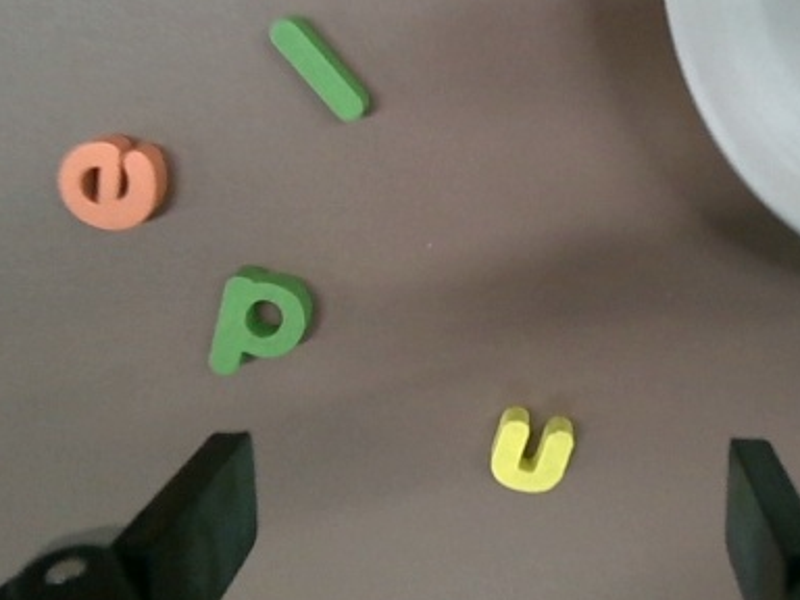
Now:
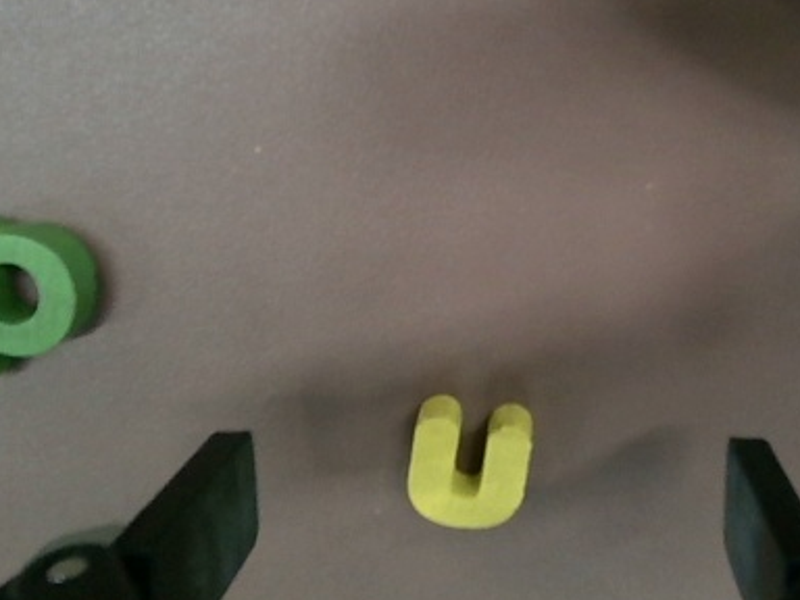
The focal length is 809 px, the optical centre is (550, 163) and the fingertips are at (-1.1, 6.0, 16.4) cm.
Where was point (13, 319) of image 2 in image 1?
[262, 334]
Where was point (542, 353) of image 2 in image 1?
[585, 386]
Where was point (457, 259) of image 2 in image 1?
[540, 324]
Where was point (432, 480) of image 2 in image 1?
[507, 459]
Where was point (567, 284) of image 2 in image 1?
[607, 346]
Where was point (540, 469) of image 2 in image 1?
[575, 459]
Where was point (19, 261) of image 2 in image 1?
[274, 300]
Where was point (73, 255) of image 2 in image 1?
[304, 299]
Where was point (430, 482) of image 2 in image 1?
[506, 460]
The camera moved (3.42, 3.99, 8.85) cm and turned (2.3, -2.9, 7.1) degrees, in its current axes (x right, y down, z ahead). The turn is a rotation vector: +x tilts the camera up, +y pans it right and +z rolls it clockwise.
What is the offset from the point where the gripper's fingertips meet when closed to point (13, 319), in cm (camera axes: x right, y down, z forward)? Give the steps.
In image 1: (262, 334)
Lens distortion: small
Corrected for the turn = (262, 334) rotated by (-2.3, 2.9, -7.1) degrees = (330, 397)
Shift in x = 330 - 13 = 317 px
Pixels from centre = 330 - 550 = -220 px
Depth = (focal length * move right - pixels from centre * move ahead) / shift = (809 * 3.42 - (-220) * 8.85) / 317 = (2766.78 - (-1947)) / 317 = 4713.78 / 317 = 14.9 cm
Right of the camera = (x - centre x) * depth / focal length = (13 - 550) * 14.9 / 809 = -9.9 cm
Down from the camera = (y - centre y) * depth / focal length = (319 - 163) * 14.9 / 809 = 2.9 cm
Offset = (right, down, depth) - fingertips = (-9.9, 2.9, 14.9) - (-1.1, 6.0, 16.4) = (-8.8, -3.1, -1.5) cm
If I closed now, would that point be between the fingertips? no
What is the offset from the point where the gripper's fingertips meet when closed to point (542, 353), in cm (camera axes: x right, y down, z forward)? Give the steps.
In image 1: (585, 386)
Lens distortion: small
Corrected for the turn = (585, 386) rotated by (-2.3, 2.9, -7.1) degrees = (657, 414)
Shift in x = 657 - 542 = 115 px
Pixels from centre = 657 - 550 = 107 px
Depth = (focal length * move right - pixels from centre * move ahead) / shift = (809 * 3.42 - 107 * 8.85) / 115 = (2766.78 - 946.95) / 115 = 1819.83 / 115 = 15.8 cm
Right of the camera = (x - centre x) * depth / focal length = (542 - 550) * 15.8 / 809 = -0.2 cm
Down from the camera = (y - centre y) * depth / focal length = (353 - 163) * 15.8 / 809 = 3.7 cm
Offset = (right, down, depth) - fingertips = (-0.2, 3.7, 15.8) - (-1.1, 6.0, 16.4) = (0.9, -2.3, -0.6) cm
If I closed now, would that point be between the fingertips? no
